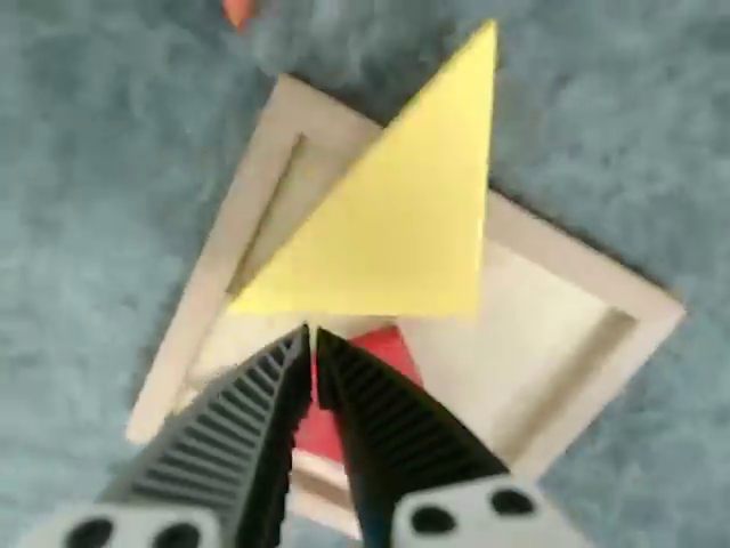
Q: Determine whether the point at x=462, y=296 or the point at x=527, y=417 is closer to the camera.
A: the point at x=462, y=296
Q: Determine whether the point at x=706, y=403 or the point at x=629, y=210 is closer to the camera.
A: the point at x=629, y=210
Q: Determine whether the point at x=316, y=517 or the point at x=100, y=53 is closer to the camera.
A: the point at x=100, y=53
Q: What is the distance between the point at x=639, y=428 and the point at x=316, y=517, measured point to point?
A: roughly 0.11 m
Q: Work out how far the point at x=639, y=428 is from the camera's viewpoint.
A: roughly 0.16 m
